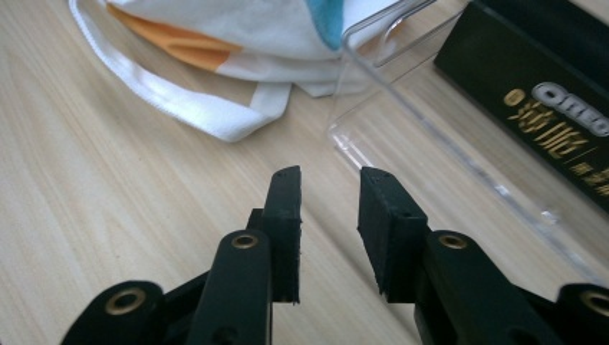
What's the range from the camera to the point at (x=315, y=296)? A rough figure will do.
around 6 inches
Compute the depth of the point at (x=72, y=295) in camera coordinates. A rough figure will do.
around 6 inches
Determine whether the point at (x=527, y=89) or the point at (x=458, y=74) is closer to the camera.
the point at (x=527, y=89)
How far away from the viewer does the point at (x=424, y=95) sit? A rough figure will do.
around 9 inches
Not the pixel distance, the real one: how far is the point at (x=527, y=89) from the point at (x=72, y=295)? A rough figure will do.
around 11 inches
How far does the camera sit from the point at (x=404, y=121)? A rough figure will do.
around 8 inches
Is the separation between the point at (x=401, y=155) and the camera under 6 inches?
nope
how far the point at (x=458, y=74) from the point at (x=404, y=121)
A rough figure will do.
around 2 inches
